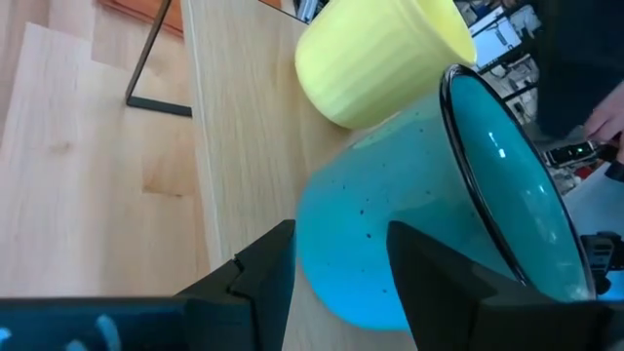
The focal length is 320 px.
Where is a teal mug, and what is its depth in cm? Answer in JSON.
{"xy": [445, 174], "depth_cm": 9.3}
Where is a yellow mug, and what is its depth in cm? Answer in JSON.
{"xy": [380, 47], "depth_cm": 17.1}
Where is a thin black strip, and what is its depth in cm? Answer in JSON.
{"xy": [492, 228], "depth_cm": 8.6}
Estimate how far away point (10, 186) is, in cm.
24.1
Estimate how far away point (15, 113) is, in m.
0.26
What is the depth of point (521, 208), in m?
0.15
